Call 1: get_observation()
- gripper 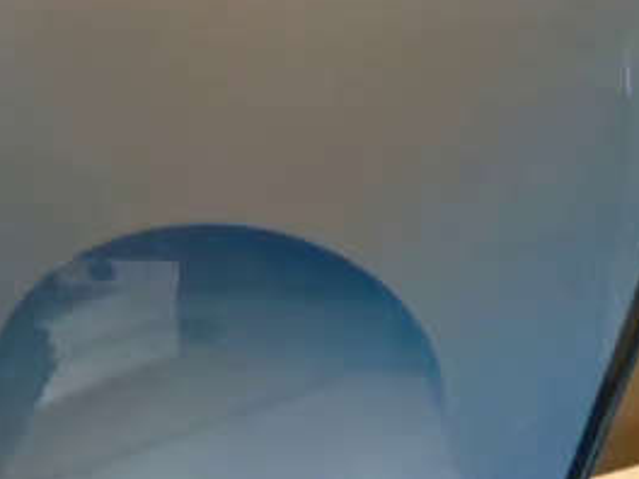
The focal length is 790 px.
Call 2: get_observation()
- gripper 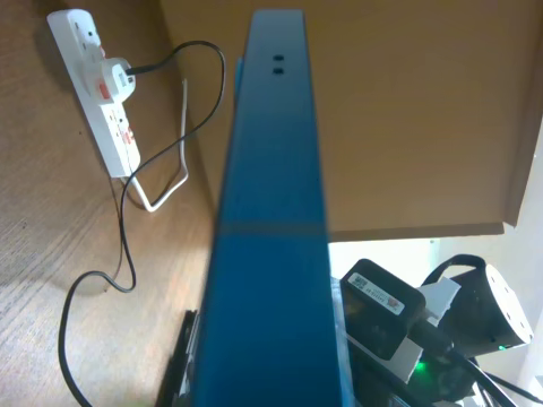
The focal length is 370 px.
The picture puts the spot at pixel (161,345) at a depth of 606 millimetres.
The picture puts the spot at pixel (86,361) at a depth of 418 millimetres.
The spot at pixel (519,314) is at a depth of 250 millimetres.
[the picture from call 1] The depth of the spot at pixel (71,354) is 68 millimetres.
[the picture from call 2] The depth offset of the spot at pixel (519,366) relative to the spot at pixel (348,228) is 2328 millimetres.
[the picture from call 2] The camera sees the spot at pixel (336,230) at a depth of 1003 millimetres.
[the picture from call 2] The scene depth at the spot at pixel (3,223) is 327 millimetres.
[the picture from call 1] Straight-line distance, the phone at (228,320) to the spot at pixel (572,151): 30 millimetres.
